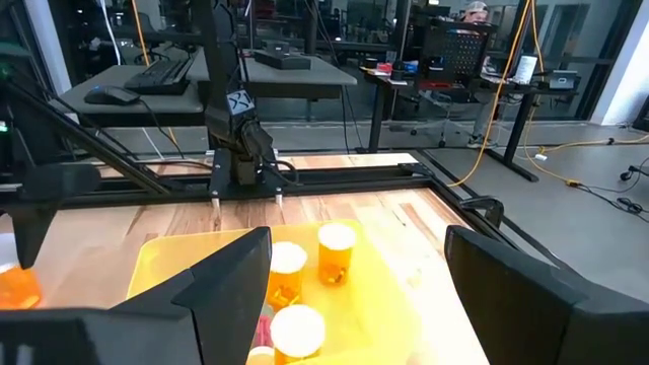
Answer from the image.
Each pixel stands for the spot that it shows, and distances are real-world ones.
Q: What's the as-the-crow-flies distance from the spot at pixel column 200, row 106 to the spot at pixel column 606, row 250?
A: Around 2.30 meters.
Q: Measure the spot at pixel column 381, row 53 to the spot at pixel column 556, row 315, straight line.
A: My estimate is 3.64 meters.
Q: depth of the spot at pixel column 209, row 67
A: Maybe 0.47 meters.
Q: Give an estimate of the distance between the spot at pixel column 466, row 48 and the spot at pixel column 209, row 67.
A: About 1.98 meters.
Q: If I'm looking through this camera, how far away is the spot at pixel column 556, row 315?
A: The camera is 0.06 meters from the spot at pixel column 556, row 315.
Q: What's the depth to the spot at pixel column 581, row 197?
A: Estimated at 2.51 meters.
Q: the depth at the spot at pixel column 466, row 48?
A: That's 2.03 meters.
